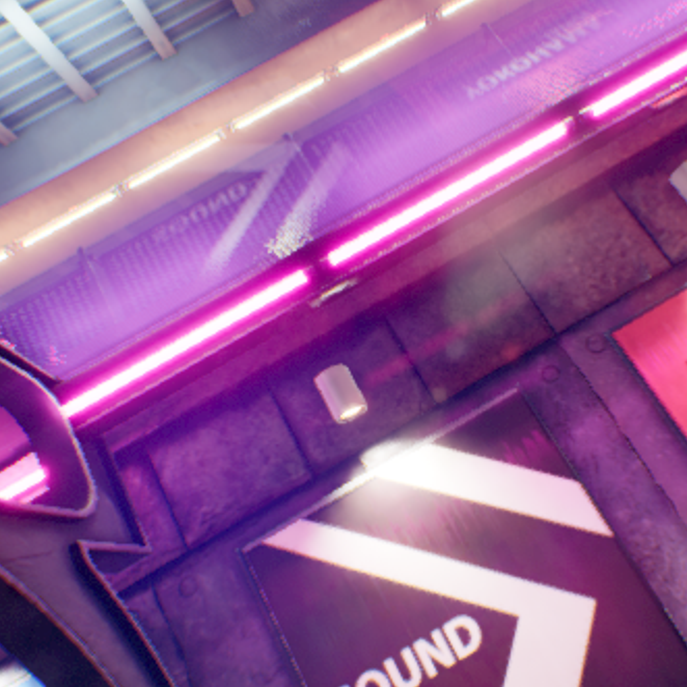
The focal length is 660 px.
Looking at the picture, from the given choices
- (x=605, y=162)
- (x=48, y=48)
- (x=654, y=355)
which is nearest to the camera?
(x=654, y=355)

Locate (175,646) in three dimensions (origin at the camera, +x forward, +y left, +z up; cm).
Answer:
(558, 133, -249)

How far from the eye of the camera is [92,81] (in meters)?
14.4

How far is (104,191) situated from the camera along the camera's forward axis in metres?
14.7

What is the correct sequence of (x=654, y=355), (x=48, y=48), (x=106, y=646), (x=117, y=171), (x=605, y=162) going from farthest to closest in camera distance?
(x=117, y=171)
(x=48, y=48)
(x=605, y=162)
(x=654, y=355)
(x=106, y=646)

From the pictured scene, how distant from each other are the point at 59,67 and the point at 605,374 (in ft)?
39.8

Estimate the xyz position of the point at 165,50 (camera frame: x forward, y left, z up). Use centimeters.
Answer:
(1402, 334, 568)

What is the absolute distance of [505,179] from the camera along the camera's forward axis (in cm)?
513

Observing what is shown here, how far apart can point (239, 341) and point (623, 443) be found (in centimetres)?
316

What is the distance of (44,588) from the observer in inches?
158

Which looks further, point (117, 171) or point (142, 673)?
point (117, 171)

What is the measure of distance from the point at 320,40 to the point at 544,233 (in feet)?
31.2

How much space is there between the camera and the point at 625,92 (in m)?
4.99

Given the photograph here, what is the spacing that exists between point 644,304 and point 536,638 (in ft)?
9.58

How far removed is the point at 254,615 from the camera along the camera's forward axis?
18.0 ft

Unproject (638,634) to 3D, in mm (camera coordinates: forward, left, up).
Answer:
(4545, -2187, -2161)

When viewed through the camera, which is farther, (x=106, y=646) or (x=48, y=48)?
(x=48, y=48)

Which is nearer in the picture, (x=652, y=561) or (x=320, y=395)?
(x=652, y=561)

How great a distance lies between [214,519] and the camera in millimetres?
5805

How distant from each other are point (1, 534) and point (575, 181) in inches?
199

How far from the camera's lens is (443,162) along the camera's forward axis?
21.2ft

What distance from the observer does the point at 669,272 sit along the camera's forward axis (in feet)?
18.1

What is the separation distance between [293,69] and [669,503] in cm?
1188
